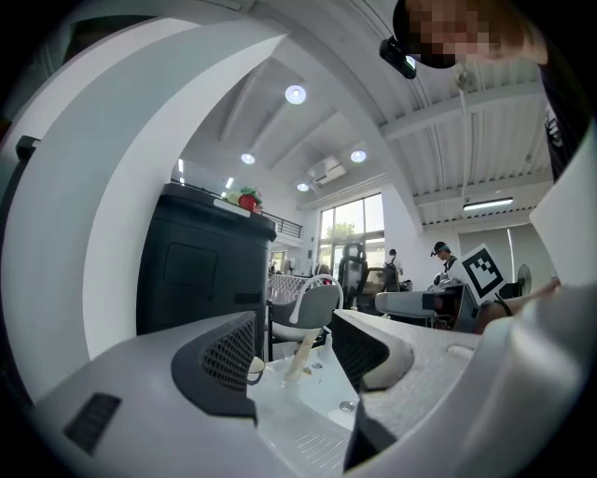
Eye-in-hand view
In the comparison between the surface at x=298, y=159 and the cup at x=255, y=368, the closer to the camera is the cup at x=255, y=368.
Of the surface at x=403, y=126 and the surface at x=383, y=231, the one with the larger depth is the surface at x=383, y=231.
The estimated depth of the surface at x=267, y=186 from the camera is 616 cm.
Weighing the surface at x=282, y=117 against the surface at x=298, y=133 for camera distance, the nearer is the surface at x=282, y=117.
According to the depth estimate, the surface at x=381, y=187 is 491 cm from the camera.
